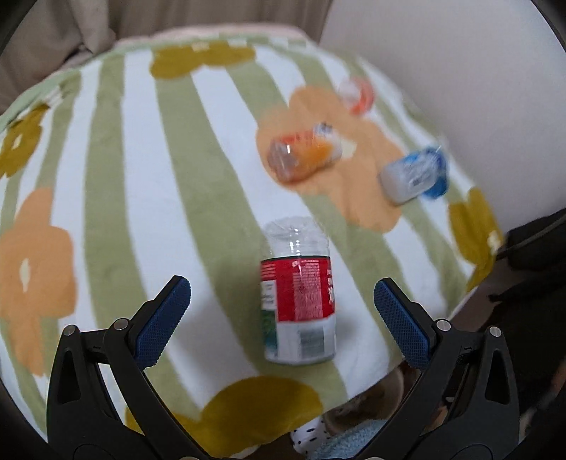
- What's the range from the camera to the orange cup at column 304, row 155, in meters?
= 0.247
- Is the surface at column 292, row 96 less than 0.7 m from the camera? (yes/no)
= yes
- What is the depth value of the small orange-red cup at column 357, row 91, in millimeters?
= 364
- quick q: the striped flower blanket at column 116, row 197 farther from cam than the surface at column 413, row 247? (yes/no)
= no
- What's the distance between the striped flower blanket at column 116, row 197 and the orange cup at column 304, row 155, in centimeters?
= 23.8
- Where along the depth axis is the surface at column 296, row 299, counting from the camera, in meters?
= 0.157
